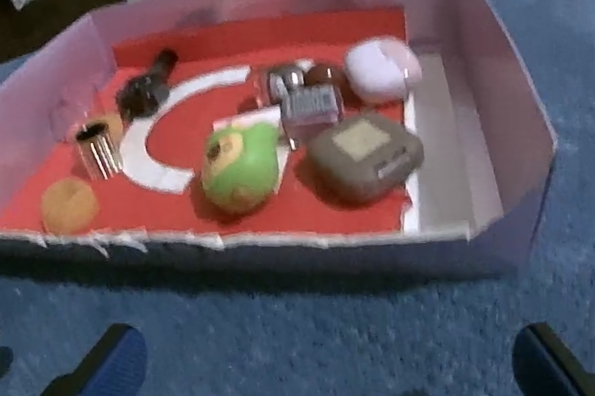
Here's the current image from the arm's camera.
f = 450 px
To bring the green bear toy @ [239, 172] to the shallow lilac box @ [478, 117], is the motion to the right or to the left in the image?

Right.

Is the green bear toy narrow enough to fit between gripper fingers opened all the way to 7.9 cm?

Yep.

